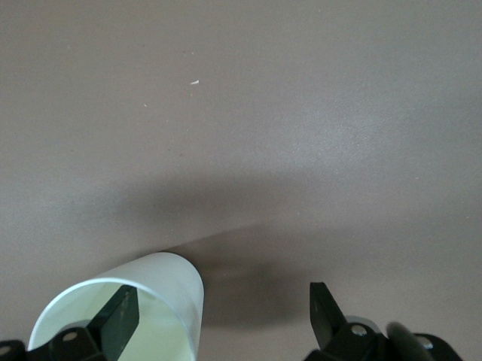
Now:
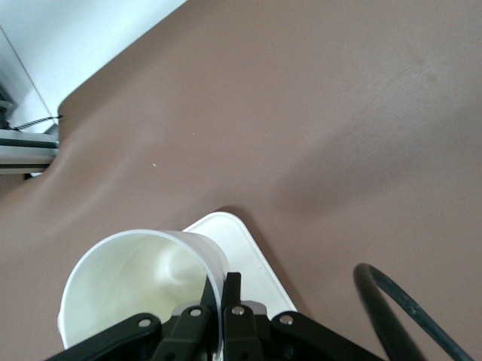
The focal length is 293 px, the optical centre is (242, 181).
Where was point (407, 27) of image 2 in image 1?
[100, 72]
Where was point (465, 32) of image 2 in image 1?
[157, 109]
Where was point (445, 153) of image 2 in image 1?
[93, 253]
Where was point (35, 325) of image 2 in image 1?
out of view
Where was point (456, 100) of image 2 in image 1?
[124, 191]
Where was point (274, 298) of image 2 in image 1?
out of view
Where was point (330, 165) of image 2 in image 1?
out of view
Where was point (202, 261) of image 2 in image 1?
moved
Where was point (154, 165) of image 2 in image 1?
out of view
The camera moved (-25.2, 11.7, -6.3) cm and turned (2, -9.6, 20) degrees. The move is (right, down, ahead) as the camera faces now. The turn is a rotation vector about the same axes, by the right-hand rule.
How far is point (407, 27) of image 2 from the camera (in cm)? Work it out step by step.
Same point in image 1: (100, 72)
Lens distortion: small
With the camera's turn undone = (100, 72) rotated by (-2, 9.6, -20) degrees = (133, 133)
Disparity in x = 133 − 407 = -274 px
Pixels from centre = 133 − 242 = -109 px
Depth = (focal length × move right − pixels from centre × move ahead) ÷ disparity = (293 × (-25.2) − (-109) × (-6.3)) ÷ (-274) = (-7383.6 − 686.7) ÷ (-274) = -8070.3 ÷ (-274) = 29.5 cm
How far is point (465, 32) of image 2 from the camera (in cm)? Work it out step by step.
Same point in image 1: (157, 109)
Lens distortion: small
With the camera's turn undone = (157, 109) rotated by (-2, 9.6, -20) degrees = (191, 146)
Disparity in x = 191 − 465 = -274 px
Pixels from centre = 191 − 242 = -51 px
Depth = (focal length × move right − pixels from centre × move ahead) ÷ disparity = (293 × (-25.2) − (-51) × (-6.3)) ÷ (-274) = (-7383.6 − 321.3) ÷ (-274) = -7704.9 ÷ (-274) = 28.1 cm
